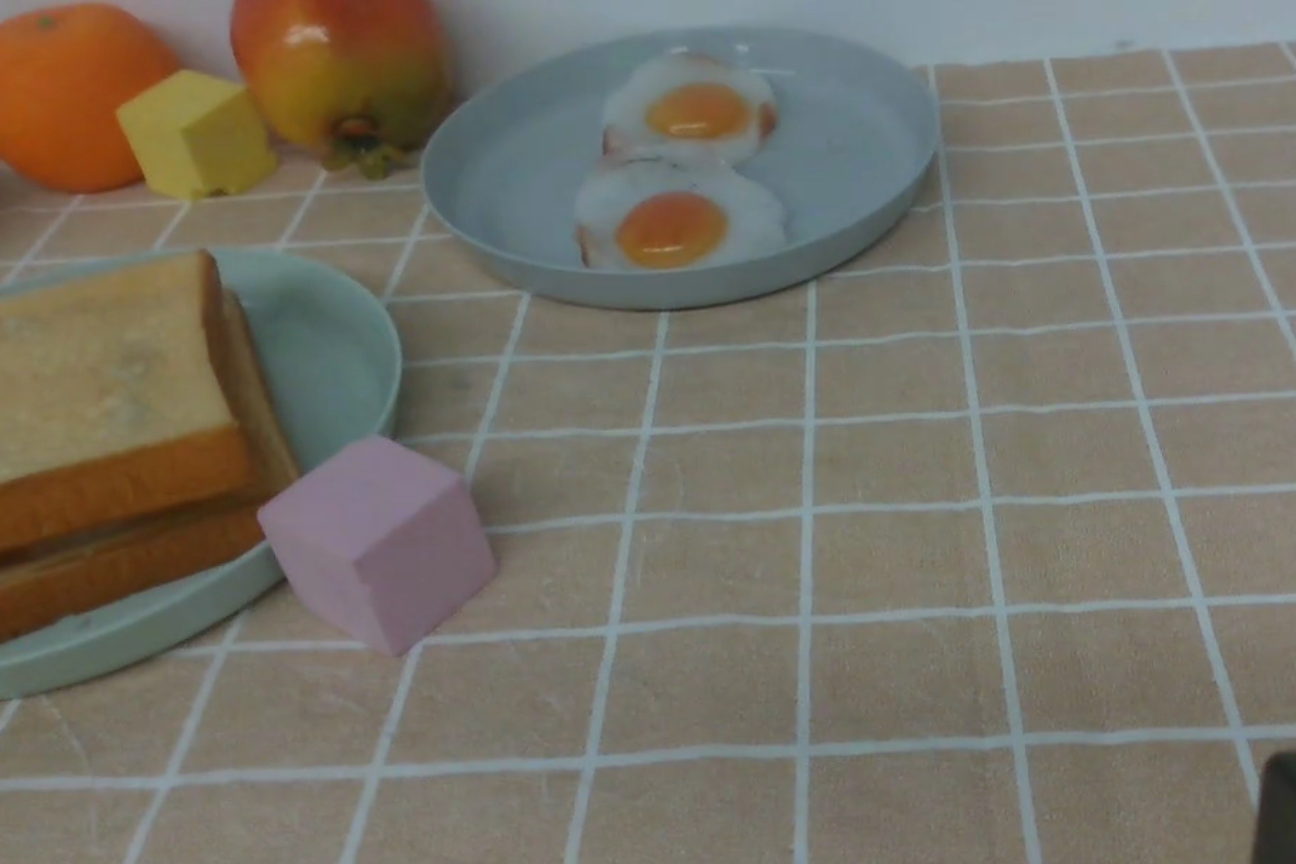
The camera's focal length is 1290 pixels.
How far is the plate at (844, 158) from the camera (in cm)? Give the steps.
Physical size ~ 18.5 cm
Opposite edges: (427, 195), (939, 141)
Apparent size = sqrt((939 - 427)**2 + (195 - 141)**2) = 515 px
Depth = focal length * physical size / apparent size = 1290 * 18.5 / 515 = 46.3 cm
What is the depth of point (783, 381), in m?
0.392
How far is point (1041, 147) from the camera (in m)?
0.488
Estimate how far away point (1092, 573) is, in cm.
32.3
